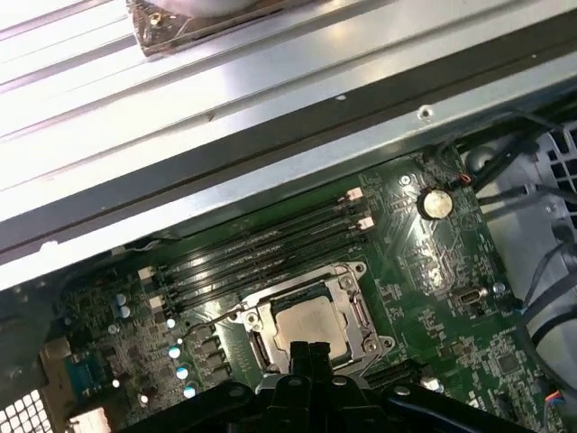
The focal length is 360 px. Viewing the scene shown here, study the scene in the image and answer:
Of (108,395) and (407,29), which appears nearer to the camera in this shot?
(108,395)

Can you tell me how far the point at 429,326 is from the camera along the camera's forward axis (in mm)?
250

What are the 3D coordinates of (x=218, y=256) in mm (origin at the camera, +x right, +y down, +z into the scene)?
(-47, 25, 249)

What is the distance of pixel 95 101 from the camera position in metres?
0.280

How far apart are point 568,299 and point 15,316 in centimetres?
35.6

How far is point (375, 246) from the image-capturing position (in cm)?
25.1

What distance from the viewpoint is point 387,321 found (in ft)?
0.818

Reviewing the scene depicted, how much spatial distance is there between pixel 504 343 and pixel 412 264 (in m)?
0.085

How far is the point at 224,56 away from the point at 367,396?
0.864ft

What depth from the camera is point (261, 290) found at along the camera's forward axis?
249mm

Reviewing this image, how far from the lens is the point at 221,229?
250 millimetres

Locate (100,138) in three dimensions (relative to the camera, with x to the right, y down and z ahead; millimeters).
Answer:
(-146, -65, 279)

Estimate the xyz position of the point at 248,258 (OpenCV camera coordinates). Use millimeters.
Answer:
(-26, 26, 249)

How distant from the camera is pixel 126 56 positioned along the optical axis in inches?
11.04

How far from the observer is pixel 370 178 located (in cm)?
25.3

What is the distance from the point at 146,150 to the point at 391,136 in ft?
0.752

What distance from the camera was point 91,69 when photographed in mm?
280

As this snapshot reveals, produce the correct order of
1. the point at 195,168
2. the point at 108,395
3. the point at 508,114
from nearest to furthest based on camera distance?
the point at 195,168
the point at 108,395
the point at 508,114

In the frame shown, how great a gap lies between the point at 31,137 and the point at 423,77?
0.978ft

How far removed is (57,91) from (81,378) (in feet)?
0.710

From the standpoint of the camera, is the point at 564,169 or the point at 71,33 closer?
the point at 564,169

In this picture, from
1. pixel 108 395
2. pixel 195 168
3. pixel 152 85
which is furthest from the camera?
pixel 152 85
